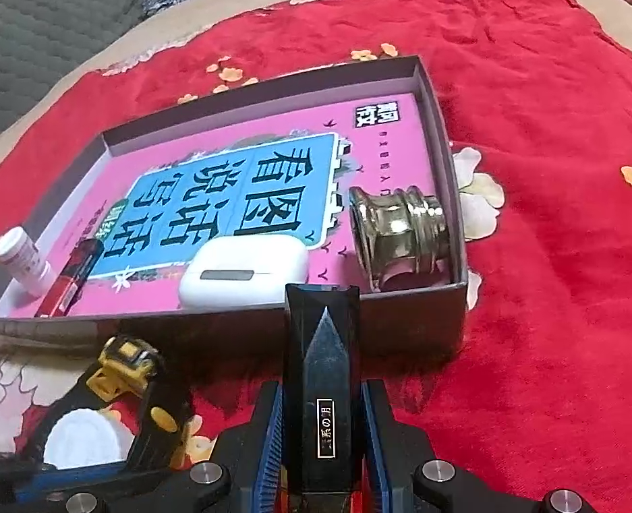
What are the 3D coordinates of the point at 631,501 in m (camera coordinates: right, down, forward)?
(0.105, 0.080, 0.090)

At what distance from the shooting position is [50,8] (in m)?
0.809

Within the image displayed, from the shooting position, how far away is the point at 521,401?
0.130m

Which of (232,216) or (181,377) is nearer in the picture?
(181,377)

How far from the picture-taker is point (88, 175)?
1.125 ft

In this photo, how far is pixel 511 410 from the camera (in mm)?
129

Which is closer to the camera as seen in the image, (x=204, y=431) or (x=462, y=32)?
(x=204, y=431)

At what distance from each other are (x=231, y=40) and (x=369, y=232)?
47.6 centimetres

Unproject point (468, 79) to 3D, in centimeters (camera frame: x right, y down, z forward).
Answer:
(12.1, -14.5, 30.0)

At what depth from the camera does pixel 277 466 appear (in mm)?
92

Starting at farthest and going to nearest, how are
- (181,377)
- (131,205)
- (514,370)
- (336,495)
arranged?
(131,205), (181,377), (514,370), (336,495)

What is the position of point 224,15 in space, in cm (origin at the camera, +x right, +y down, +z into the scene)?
(-18.0, -47.6, 70.9)

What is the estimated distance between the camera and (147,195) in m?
0.297

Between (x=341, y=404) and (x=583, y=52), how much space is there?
0.395 metres

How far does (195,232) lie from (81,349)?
95 mm

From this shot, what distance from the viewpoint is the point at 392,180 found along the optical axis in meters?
0.228

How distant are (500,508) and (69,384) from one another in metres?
0.215

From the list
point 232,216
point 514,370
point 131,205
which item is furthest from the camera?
point 131,205

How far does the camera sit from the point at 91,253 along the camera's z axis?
248 millimetres

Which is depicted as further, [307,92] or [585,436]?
[307,92]

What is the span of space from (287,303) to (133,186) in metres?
0.253

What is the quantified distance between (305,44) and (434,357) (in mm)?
385

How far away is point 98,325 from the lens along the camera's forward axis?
0.556 feet
